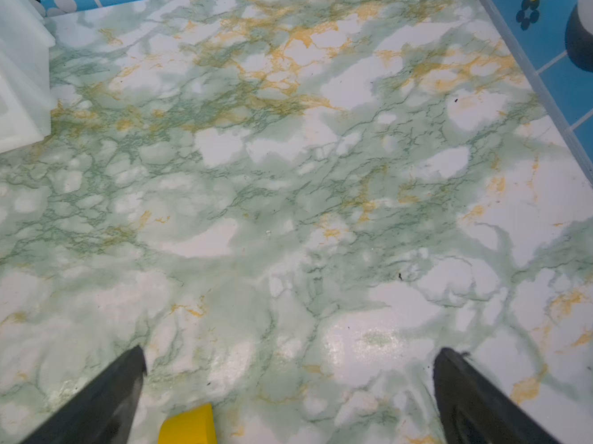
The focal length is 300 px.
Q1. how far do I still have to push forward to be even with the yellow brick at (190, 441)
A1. 0.041 m.

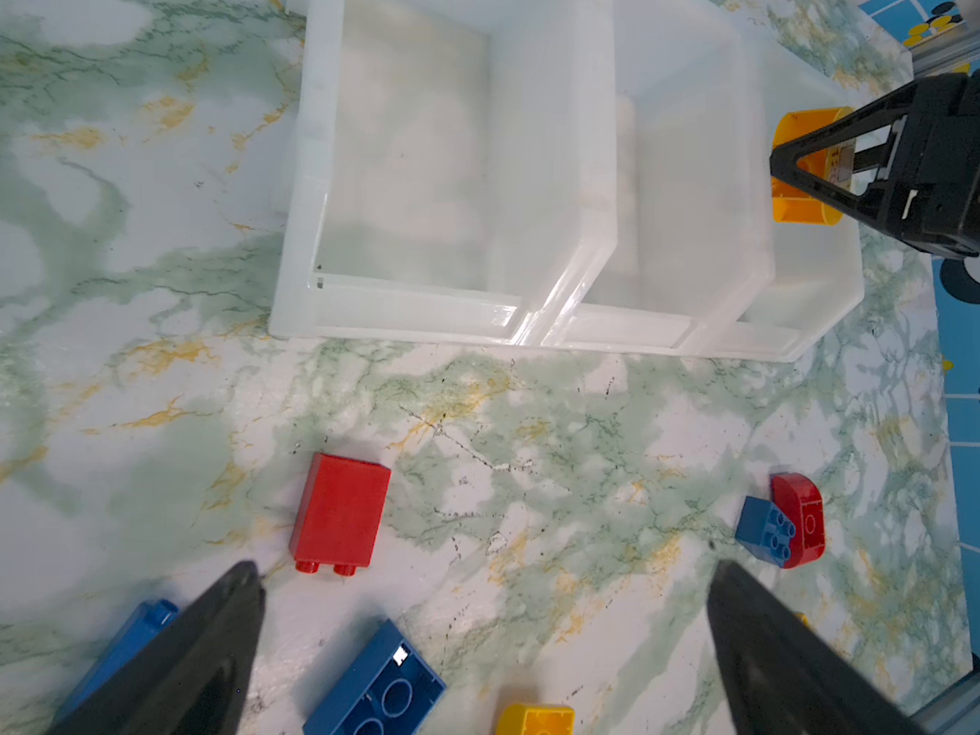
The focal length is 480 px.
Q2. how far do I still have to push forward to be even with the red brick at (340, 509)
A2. 0.085 m.

